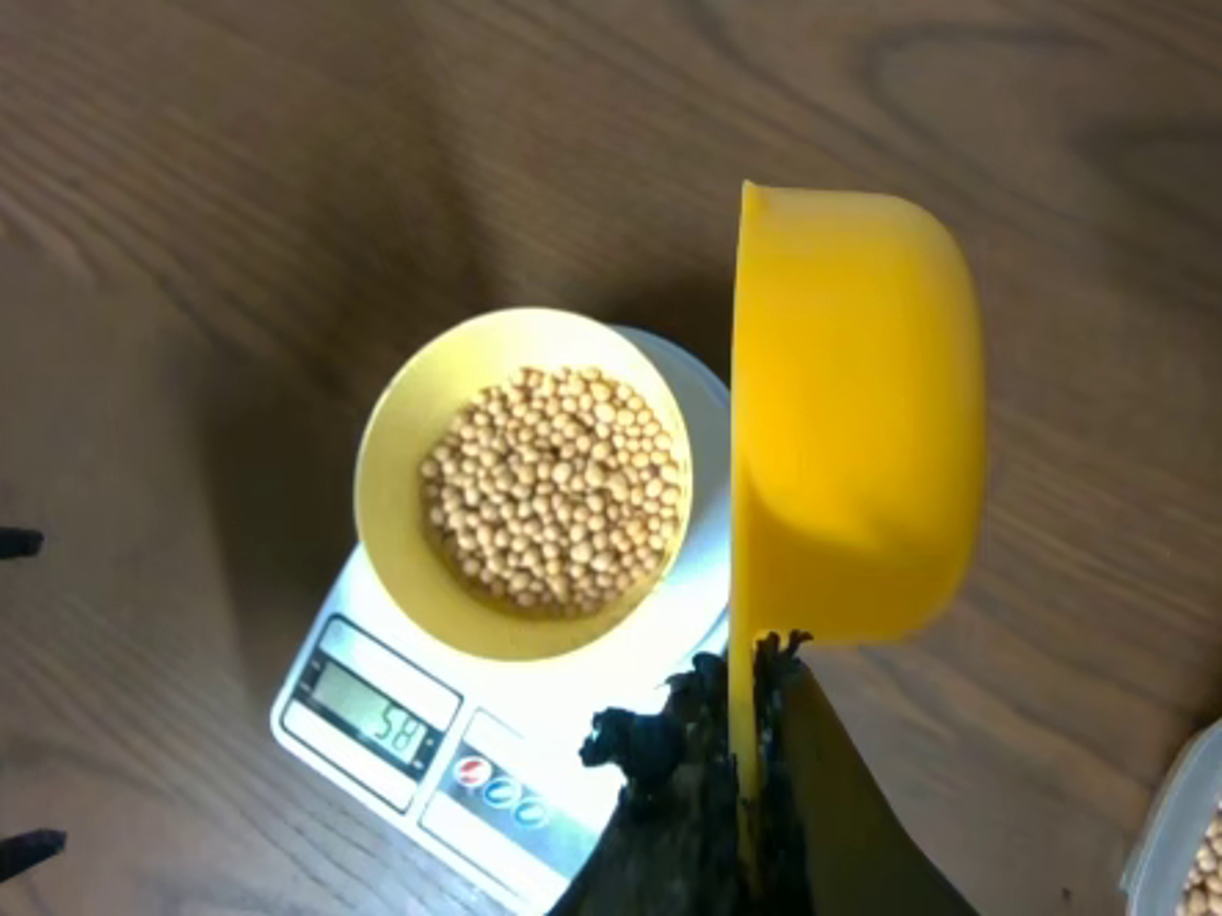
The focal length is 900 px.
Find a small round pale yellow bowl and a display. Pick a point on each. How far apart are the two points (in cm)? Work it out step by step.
Small round pale yellow bowl: at (508, 340), depth ≈ 32.0 cm
Display: at (373, 713), depth ≈ 36.1 cm
Gap in the image plane ≈ 16.1 cm
Depth gap = 36.1 − 32.0 = 4.1 cm
Straight-line distance = √(gap in the image plane² + depth gap²) = √(16.1² + 4.1²) = 16.6 cm
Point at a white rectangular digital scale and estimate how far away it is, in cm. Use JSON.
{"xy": [439, 732], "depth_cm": 35.4}
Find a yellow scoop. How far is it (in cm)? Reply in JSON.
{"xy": [870, 542], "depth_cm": 9.6}
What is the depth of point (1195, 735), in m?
0.33
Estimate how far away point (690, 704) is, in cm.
8.8
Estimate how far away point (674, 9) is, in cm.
41.0
